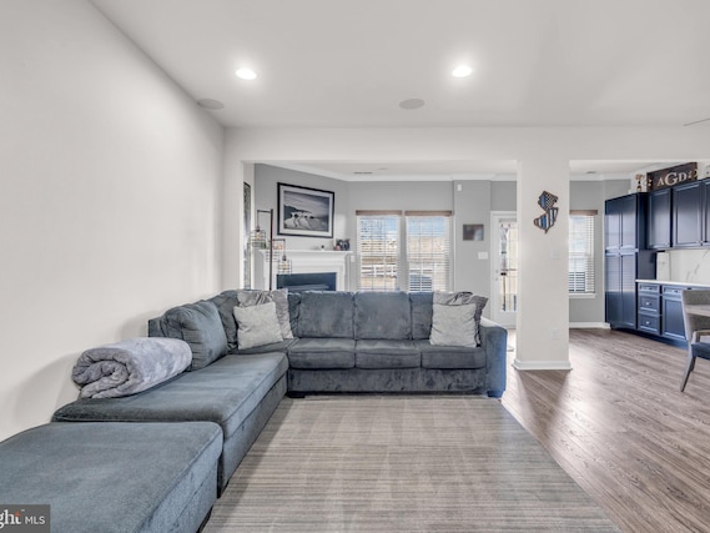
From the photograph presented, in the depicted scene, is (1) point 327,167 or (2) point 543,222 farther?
(1) point 327,167

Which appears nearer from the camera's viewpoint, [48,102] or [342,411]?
[48,102]

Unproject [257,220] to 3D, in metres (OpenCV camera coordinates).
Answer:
(-1.34, -0.64, 5.25)

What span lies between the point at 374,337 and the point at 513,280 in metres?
4.13

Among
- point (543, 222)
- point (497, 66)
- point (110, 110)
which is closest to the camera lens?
point (110, 110)

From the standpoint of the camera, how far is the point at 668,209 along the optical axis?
544cm

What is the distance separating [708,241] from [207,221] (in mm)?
6212

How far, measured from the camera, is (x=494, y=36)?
2491mm

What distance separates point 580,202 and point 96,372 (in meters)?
7.32

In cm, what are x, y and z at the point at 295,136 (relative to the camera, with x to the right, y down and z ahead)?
(-66, -145, 423)

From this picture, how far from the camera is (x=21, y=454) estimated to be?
146cm

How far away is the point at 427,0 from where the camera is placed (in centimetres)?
216

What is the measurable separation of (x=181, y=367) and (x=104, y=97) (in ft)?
5.65

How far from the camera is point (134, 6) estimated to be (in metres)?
2.27

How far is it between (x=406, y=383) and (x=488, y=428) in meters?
0.82

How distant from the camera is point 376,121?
4.05 m

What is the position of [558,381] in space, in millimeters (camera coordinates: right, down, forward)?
(2021, 1139, 3708)

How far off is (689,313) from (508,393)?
73.9 inches

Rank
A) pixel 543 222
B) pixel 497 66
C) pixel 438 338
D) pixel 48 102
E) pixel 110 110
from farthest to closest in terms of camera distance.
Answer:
pixel 543 222 → pixel 438 338 → pixel 497 66 → pixel 110 110 → pixel 48 102

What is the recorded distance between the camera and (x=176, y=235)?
3.24 m

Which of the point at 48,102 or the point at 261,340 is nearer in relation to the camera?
the point at 48,102

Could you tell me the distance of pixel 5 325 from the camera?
1704 millimetres

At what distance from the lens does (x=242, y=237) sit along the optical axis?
436cm
